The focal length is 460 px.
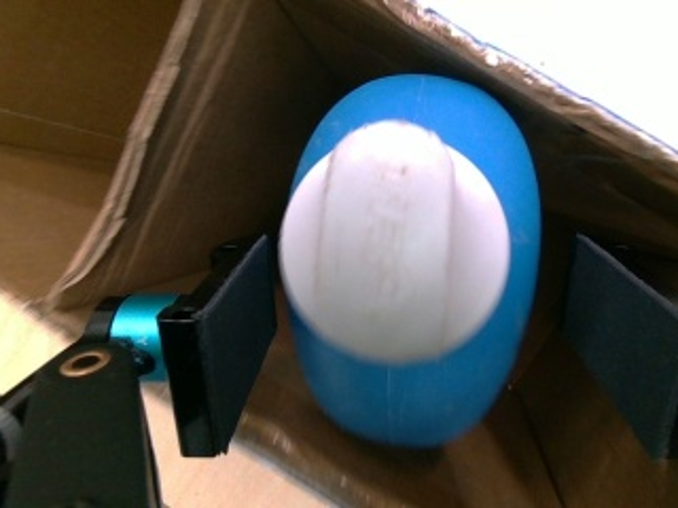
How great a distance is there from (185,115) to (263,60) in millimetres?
31

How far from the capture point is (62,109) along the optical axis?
0.686ft

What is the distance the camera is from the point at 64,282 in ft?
0.36

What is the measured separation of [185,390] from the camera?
0.242 feet

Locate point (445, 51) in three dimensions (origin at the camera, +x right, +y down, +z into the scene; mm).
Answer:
(21, -40, 89)

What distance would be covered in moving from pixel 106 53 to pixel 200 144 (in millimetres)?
126

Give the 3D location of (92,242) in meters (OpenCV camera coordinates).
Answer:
(-0.056, -0.003, 0.110)

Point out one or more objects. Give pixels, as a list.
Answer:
- blue bottle (429, 358)
- white cap (397, 255)

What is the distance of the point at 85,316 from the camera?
116mm

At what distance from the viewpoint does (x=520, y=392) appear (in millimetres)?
228

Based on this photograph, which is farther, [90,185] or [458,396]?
[90,185]

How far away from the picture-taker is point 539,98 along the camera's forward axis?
8.7 centimetres

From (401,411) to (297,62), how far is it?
4.32 inches

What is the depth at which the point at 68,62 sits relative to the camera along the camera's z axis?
0.652 feet

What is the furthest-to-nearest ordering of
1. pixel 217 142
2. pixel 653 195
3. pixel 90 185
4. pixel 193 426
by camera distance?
pixel 90 185
pixel 217 142
pixel 653 195
pixel 193 426

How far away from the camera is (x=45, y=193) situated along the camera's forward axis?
6.75 inches

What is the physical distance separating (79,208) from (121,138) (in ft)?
0.29
